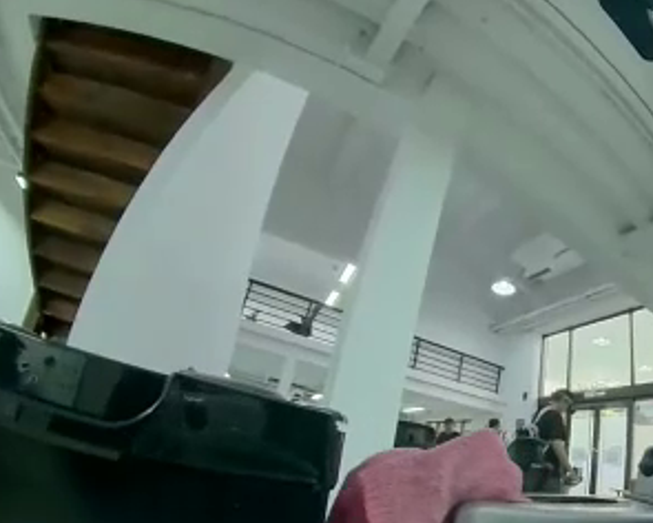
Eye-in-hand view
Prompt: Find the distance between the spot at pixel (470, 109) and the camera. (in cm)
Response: 166.3 cm.

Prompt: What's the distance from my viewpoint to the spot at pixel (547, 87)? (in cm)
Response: 142.9 cm.

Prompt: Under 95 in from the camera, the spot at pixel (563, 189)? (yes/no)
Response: Yes.

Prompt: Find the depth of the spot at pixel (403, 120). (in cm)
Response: 167.4 cm.

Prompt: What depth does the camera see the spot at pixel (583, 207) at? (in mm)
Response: 1724 mm.

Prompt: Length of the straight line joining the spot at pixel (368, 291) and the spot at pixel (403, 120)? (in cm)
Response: 99.4 cm.

